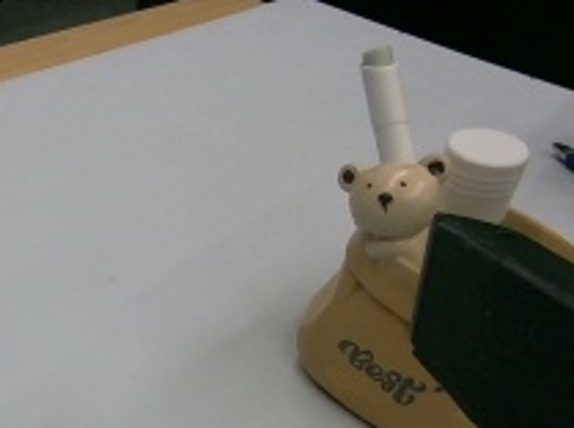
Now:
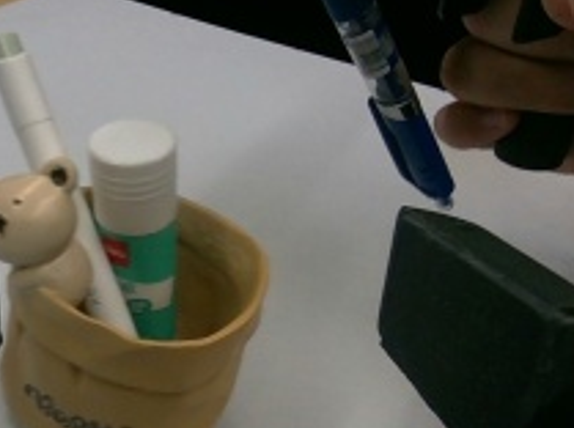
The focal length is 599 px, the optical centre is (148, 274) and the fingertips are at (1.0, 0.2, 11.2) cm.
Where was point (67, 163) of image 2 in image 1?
[443, 158]
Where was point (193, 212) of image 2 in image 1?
[515, 216]
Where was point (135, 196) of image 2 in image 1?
[484, 192]
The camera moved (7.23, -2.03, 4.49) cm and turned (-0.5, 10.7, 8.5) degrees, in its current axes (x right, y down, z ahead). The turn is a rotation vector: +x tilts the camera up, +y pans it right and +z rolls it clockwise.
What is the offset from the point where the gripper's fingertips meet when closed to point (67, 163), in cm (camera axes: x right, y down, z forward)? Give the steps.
Match in image 1: (443, 158)
Lens distortion: small
With the camera's turn undone = (443, 158) rotated by (0.5, -10.7, -8.5) degrees = (296, 129)
Shift in x = 296 - 67 = 229 px
Pixels from centre = 296 - 148 = 148 px
Depth = (focal length * move right - pixels from centre * move ahead) / shift = (599 * 7.23 - 148 * 4.49) / 229 = (4330.77 - 664.52) / 229 = 3666.25 / 229 = 16.0 cm
Right of the camera = (x - centre x) * depth / focal length = (67 - 148) * 16.0 / 599 = -2.2 cm
Down from the camera = (y - centre y) * depth / focal length = (163 - 274) * 16.0 / 599 = -3.0 cm
Offset = (right, down, depth) - fingertips = (-2.2, -3.0, 16.0) - (1.0, 0.2, 11.2) = (-3.2, -3.2, 4.8) cm
Is that point where the fingertips would close? no
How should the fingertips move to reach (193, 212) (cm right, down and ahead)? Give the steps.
Match in image 1: (515, 216)
Lens distortion: small
With the camera's turn undone = (515, 216) rotated by (0.5, -10.7, -8.5) degrees = (365, 175)
Shift in x = 365 - 193 = 172 px
Pixels from centre = 365 - 148 = 217 px
Depth = (focal length * move right - pixels from centre * move ahead) / shift = (599 * 7.23 - 217 * 4.49) / 172 = (4330.77 - 974.33) / 172 = 3356.44 / 172 = 19.5 cm
Right of the camera = (x - centre x) * depth / focal length = (193 - 148) * 19.5 / 599 = 1.5 cm
Down from the camera = (y - centre y) * depth / focal length = (212 - 274) * 19.5 / 599 = -2.0 cm
Offset = (right, down, depth) - fingertips = (1.5, -2.0, 19.5) - (1.0, 0.2, 11.2) = (0.5, -2.2, 8.3) cm
Is that point where the fingertips would close? no
